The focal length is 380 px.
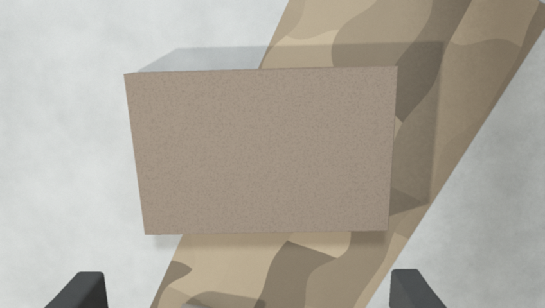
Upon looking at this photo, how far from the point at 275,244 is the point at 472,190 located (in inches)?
7.88

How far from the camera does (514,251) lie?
38.3 centimetres

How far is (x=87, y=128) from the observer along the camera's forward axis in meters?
0.356

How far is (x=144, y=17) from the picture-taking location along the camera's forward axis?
328 millimetres

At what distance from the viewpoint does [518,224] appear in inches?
14.76

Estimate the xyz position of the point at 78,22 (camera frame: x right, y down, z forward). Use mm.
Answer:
(-170, -116, 330)

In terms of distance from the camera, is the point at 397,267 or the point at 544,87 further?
the point at 397,267

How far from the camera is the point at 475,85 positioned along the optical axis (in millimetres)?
338

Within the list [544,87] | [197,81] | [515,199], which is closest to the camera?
[197,81]

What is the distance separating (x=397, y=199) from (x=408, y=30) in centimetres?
15.8

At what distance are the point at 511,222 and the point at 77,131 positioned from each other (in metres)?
0.433

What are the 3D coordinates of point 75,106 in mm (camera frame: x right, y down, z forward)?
(-184, -44, 351)

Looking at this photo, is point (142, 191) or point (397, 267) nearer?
point (142, 191)

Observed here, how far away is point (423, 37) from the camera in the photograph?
1.076ft

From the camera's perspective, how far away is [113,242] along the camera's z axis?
38.8 cm

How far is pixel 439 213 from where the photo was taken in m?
0.373

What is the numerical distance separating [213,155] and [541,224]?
0.330 m
